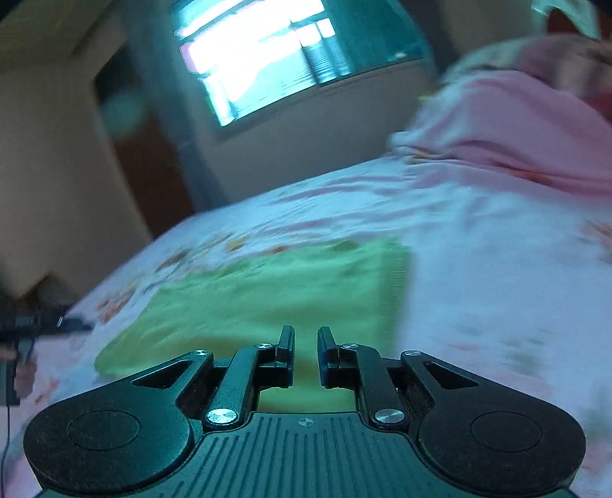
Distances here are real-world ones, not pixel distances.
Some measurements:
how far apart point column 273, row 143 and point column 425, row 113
about 136.6 cm
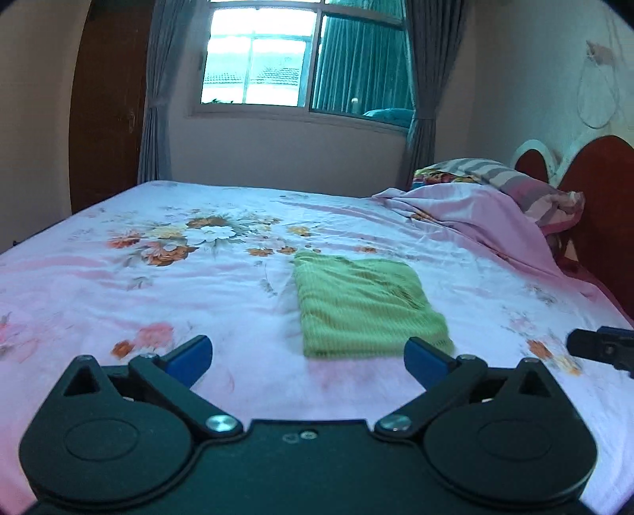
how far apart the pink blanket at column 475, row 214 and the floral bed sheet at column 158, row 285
about 90.0 cm
